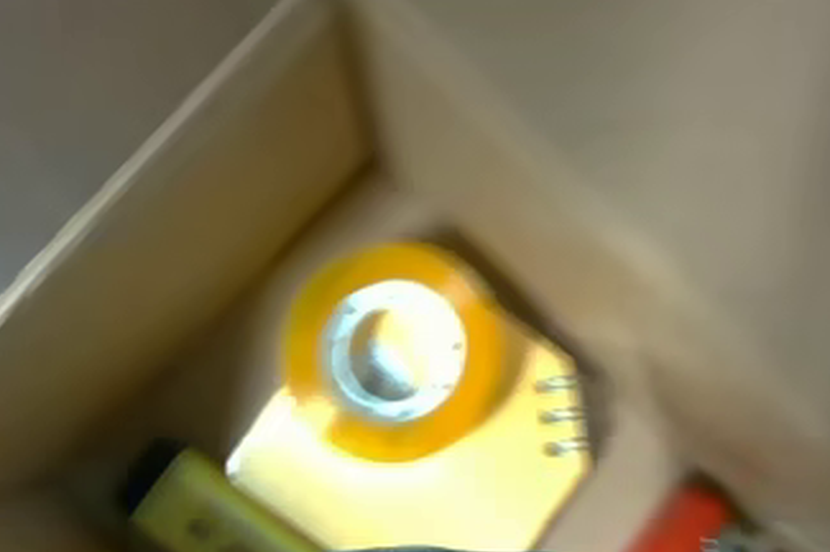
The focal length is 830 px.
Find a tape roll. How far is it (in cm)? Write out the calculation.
Position in the image: (394, 328)
Endpoints: (316, 276), (471, 431)
Span in the image = sqrt((471 - 316)^2 + (431 - 276)^2) = 219 px
True span ≈ 5.5 cm
Distance = focal length * true span / span in the image = 830 * 5.5 / 219 = 20.8 cm
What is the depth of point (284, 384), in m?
0.214
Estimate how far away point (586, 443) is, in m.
0.227
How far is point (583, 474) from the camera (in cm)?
22.7
